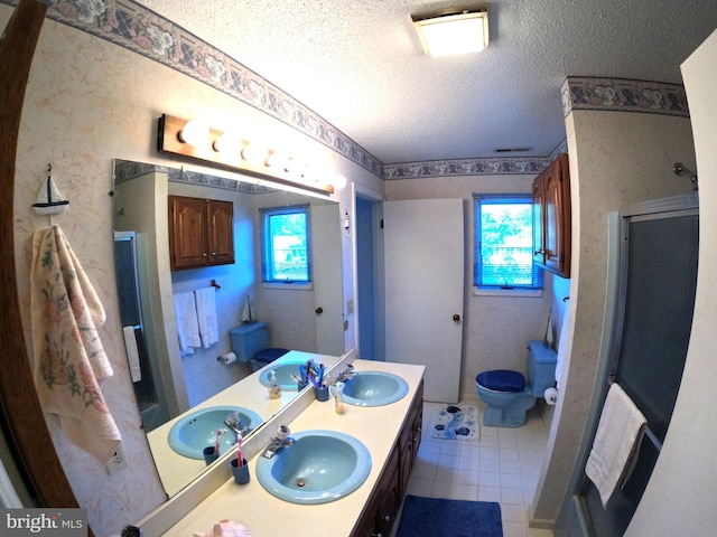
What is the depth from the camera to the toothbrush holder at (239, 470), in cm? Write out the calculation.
Edges: (236, 458), (241, 485)
Physical size parallel to the image plane ≈ 10.1 cm
Size in pixels = √((241 - 236)² + (485 - 458)²) = 27 px
Focal length ≈ 320 px
Depth = focal length × physical size / size in pixels = 320 × 10.1 / 27 = 119.7 cm
